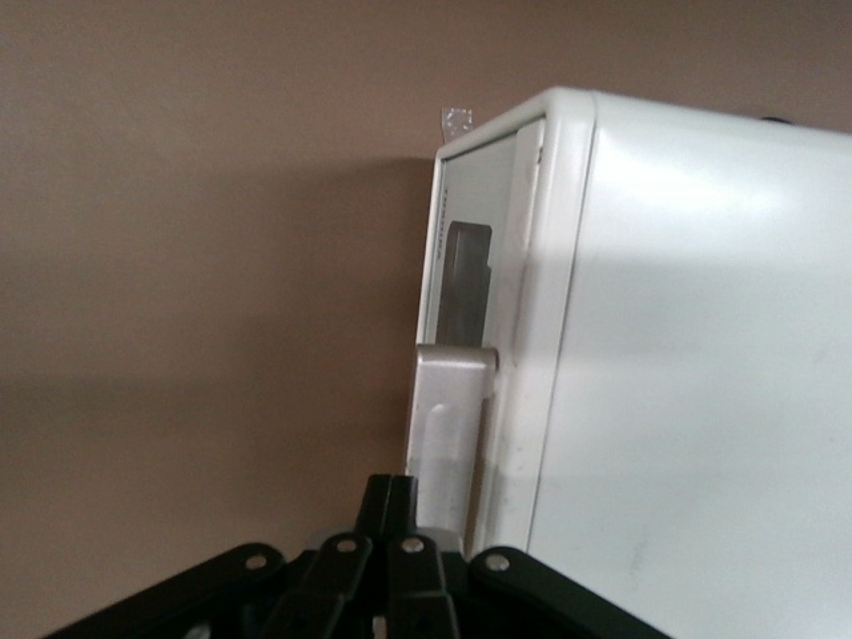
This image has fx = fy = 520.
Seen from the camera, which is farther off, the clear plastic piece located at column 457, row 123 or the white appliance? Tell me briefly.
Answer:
The more distant is the clear plastic piece.
